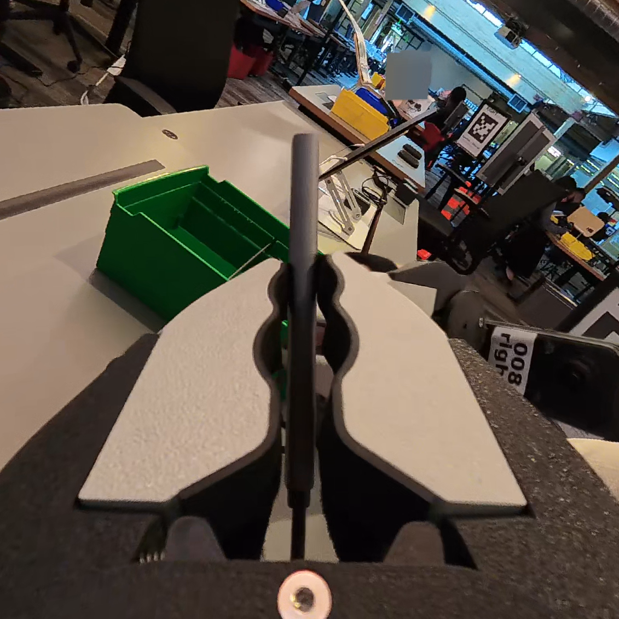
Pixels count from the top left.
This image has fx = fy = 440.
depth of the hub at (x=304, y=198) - 12.7 cm
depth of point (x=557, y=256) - 494.8 cm
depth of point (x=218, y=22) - 150.7 cm
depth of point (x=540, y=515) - 6.4 cm
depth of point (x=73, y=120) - 70.3 cm
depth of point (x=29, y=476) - 6.7 cm
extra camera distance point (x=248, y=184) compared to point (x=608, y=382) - 81.5 cm
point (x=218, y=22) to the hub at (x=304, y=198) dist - 172.2 cm
